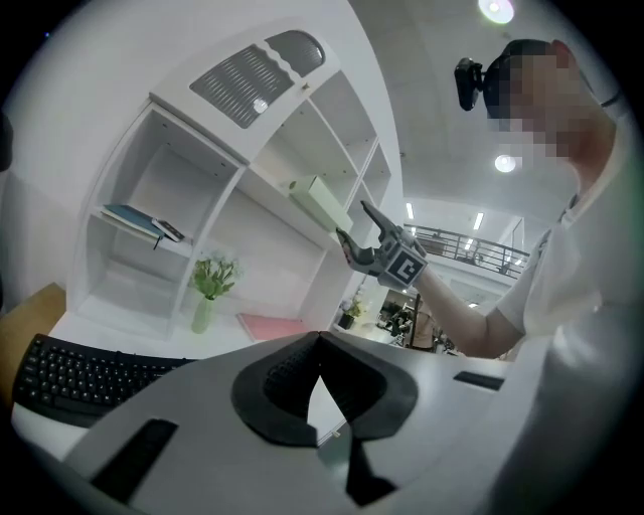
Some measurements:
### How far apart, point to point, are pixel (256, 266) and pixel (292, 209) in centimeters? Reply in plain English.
About 32.0 cm, straight-line.

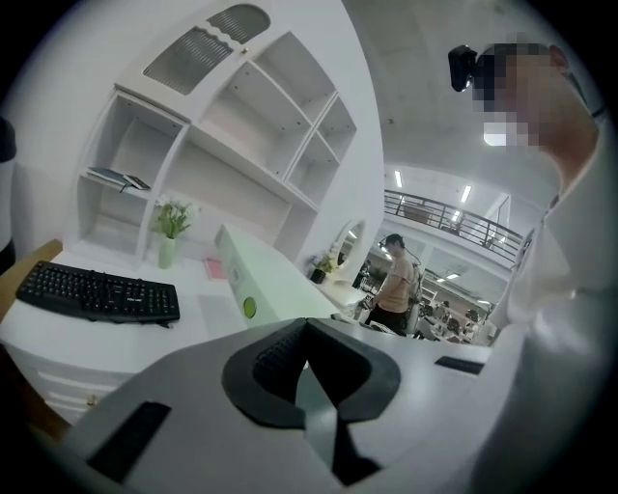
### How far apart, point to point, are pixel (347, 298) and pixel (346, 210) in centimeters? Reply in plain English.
About 85.3 cm, straight-line.

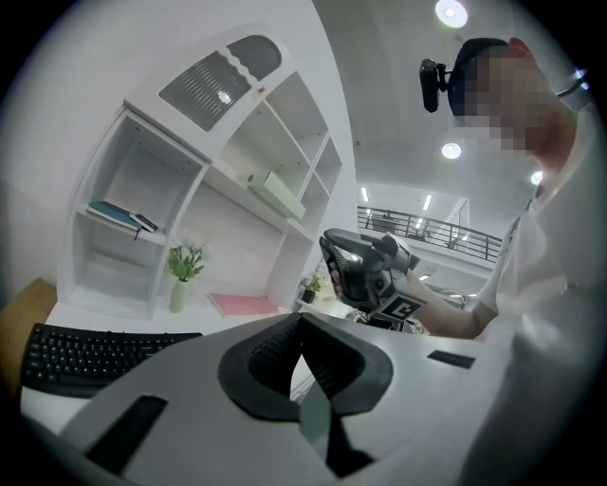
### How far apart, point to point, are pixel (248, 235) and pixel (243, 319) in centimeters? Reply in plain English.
About 43.3 cm, straight-line.

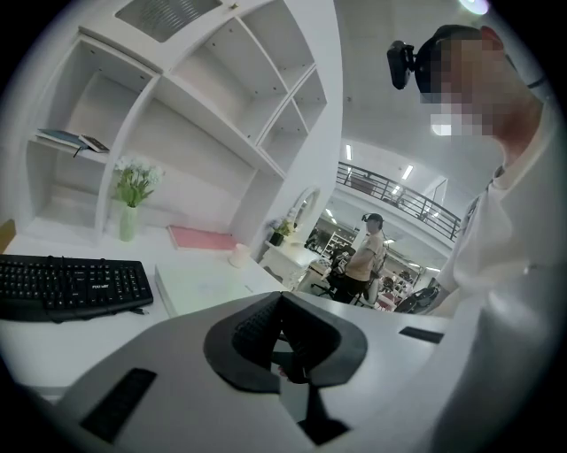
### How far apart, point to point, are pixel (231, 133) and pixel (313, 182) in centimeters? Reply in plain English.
About 132.5 cm, straight-line.

